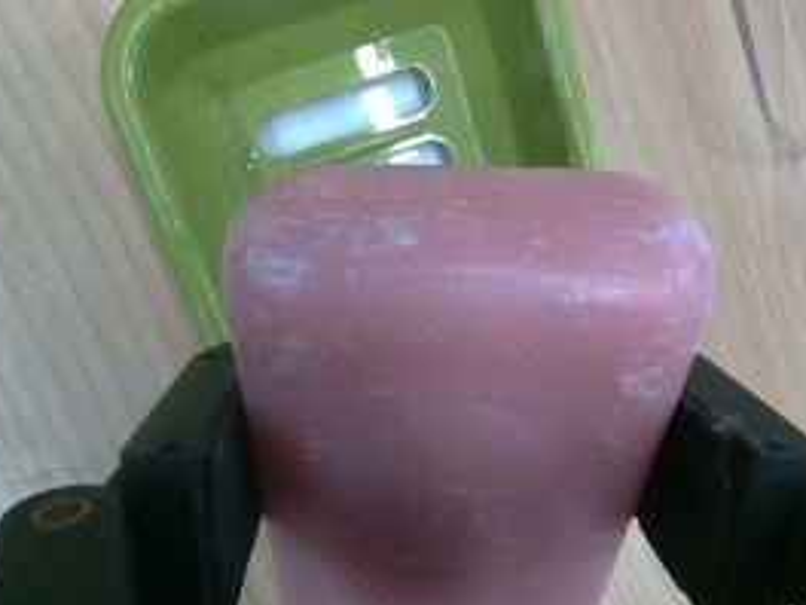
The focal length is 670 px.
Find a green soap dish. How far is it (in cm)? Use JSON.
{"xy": [261, 87], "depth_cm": 14.4}
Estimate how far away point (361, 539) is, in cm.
7.8
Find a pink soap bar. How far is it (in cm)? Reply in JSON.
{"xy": [465, 307], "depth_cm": 6.1}
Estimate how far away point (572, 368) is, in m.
0.064
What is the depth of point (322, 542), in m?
0.080
